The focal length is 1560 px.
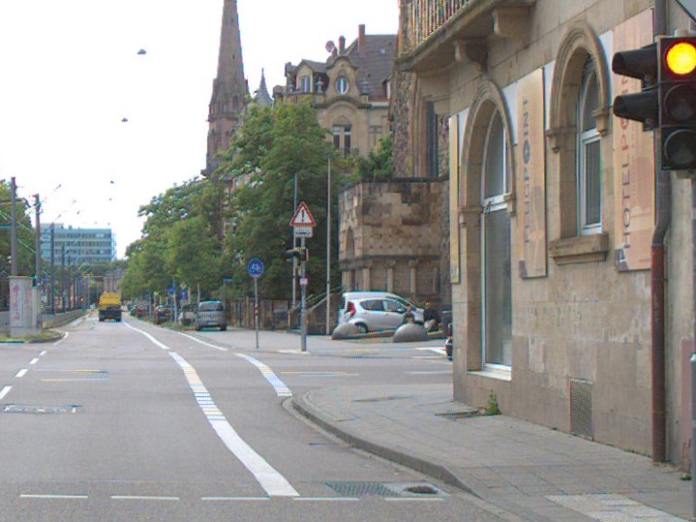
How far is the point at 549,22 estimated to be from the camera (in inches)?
692

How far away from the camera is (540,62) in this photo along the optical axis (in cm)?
1800

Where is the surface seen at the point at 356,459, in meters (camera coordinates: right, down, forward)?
(0.08, 1.90, 15.85)

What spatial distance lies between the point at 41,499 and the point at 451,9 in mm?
10609

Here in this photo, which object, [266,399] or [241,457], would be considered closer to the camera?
[241,457]

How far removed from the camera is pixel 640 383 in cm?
1485

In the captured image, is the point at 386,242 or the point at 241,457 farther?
the point at 386,242

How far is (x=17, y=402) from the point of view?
75.3ft

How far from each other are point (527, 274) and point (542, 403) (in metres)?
1.43

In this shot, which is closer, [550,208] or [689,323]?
[689,323]

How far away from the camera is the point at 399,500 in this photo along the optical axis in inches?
478

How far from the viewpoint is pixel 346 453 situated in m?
16.5

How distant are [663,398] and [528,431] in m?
3.34

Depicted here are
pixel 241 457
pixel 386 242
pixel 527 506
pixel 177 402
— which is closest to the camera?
pixel 527 506

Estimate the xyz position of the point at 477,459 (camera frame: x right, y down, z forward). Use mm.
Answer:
(1152, 1705, 14360)

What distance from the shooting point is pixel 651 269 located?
1434 cm

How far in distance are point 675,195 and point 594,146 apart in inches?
134

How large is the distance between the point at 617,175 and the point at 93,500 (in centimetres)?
630

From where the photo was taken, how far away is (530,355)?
18505 millimetres

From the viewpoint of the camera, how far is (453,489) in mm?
12982

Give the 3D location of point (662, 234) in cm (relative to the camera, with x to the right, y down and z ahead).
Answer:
(269, -21, 1401)

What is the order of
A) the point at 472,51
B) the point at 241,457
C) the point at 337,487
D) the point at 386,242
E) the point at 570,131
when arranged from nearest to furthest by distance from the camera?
the point at 337,487 → the point at 241,457 → the point at 570,131 → the point at 472,51 → the point at 386,242

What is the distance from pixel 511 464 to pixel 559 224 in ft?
13.2
